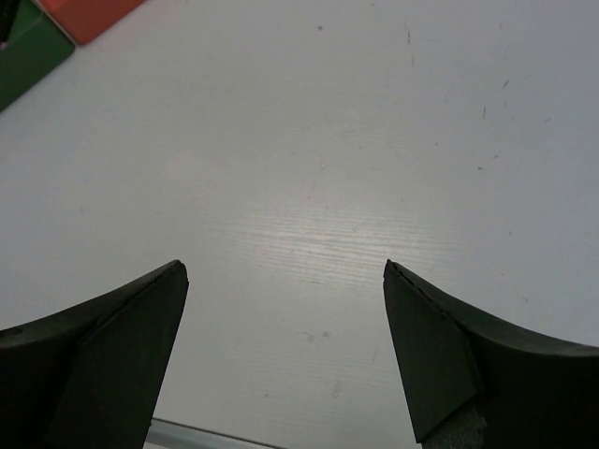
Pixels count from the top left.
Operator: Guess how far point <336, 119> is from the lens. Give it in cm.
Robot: Around 42.3cm
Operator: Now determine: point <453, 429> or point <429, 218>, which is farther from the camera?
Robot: Point <429, 218>
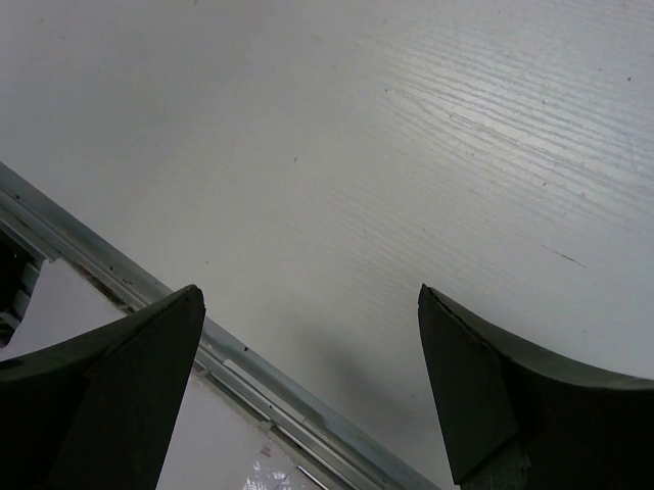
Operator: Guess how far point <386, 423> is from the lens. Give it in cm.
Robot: Around 25.3cm
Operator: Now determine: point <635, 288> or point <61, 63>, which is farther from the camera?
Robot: Point <61, 63>
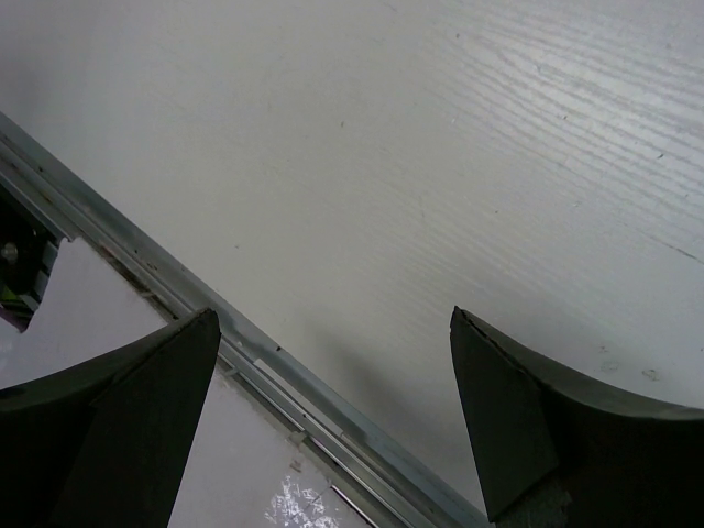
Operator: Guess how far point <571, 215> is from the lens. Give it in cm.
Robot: Around 19.1cm
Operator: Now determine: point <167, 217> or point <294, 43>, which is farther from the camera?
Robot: Point <167, 217>
